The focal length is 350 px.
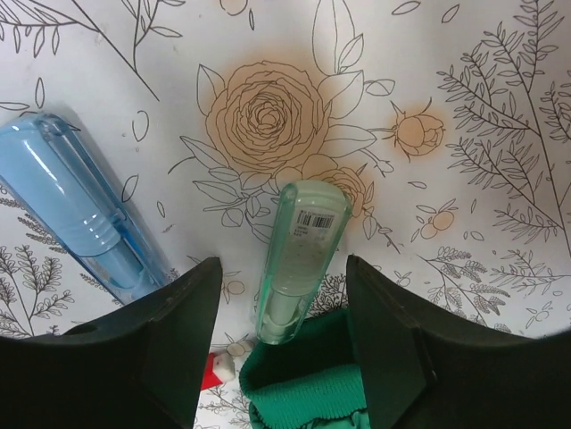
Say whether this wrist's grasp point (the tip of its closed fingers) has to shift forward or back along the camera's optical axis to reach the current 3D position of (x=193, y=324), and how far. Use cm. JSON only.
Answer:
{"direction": "back", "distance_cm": 4.7}

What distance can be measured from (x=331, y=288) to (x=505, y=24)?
0.401 ft

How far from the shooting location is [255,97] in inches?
4.61

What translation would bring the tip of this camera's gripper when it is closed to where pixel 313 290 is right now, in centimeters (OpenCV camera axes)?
(1.3, 1.2, 0.3)

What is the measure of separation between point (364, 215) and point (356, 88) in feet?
0.172

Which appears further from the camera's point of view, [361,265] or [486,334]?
[361,265]

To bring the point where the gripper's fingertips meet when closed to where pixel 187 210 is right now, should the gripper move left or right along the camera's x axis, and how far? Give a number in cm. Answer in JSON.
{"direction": "left", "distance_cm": 3.7}

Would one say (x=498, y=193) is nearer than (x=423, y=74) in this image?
No

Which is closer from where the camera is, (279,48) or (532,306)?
(279,48)

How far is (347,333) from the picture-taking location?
17.0cm

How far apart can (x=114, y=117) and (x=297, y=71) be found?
62mm

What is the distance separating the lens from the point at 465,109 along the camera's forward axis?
0.420 ft

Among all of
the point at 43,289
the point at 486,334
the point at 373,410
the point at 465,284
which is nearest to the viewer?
the point at 486,334

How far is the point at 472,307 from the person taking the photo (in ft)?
0.620

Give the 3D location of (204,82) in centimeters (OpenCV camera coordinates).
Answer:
(-2.6, -4.4, 11.3)

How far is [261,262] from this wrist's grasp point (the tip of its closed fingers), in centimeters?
1.1

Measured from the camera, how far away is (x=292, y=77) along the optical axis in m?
0.115

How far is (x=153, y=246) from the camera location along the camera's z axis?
143 mm

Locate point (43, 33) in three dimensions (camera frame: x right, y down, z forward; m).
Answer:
(-0.070, -0.053, 0.100)

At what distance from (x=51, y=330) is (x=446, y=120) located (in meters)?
0.193

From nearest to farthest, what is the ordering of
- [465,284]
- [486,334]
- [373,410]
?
[486,334]
[373,410]
[465,284]

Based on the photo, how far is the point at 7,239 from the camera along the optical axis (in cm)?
13.4

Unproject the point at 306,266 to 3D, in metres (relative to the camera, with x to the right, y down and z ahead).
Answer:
(0.008, 0.019, 0.141)

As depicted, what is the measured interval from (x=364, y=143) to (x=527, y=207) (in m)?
0.087

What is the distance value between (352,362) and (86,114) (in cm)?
14.5

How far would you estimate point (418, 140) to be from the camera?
13.2 centimetres

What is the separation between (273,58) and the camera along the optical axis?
11.1 centimetres
